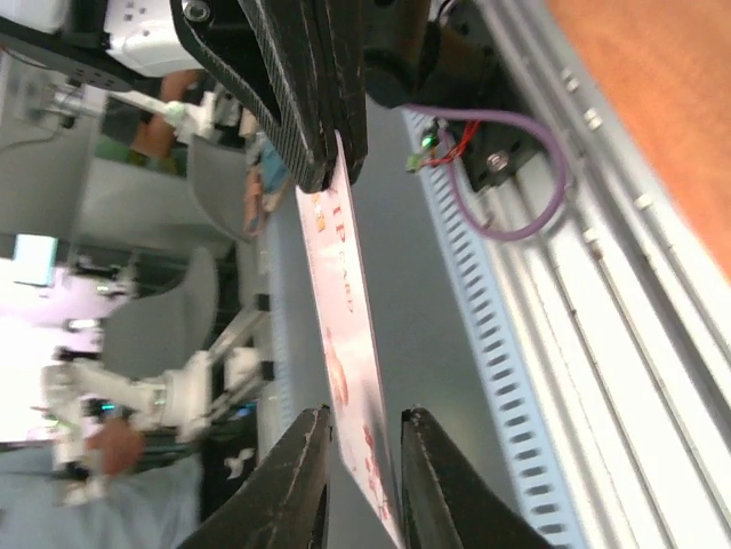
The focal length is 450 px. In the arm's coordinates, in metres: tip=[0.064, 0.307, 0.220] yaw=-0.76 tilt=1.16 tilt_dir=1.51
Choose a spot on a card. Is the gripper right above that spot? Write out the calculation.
Card: at (344, 310)
Where the gripper would land: (367, 430)
Gap right in the picture ≈ -0.002 m
Gap up in the picture ≈ 0.027 m
Picture right, in the arm's axes = (cos(yaw), sin(yaw)) = (cos(-0.76), sin(-0.76)) = (0.725, -0.689)
Picture up, in the arm's axes = (-sin(yaw), cos(yaw)) = (0.689, 0.725)
Move = gap right × picture right + gap up × picture up = -0.002 × (0.725, -0.689) + 0.027 × (0.689, 0.725) = (0.017, 0.021) m
Goal = tip + move = (0.064, 0.307) + (0.017, 0.021) = (0.081, 0.328) m
Length of the move = √(0.017² + 0.021²) = 0.027 m
Lined up (within 0.02 m)? 0.027 ≥ 0.02, so no
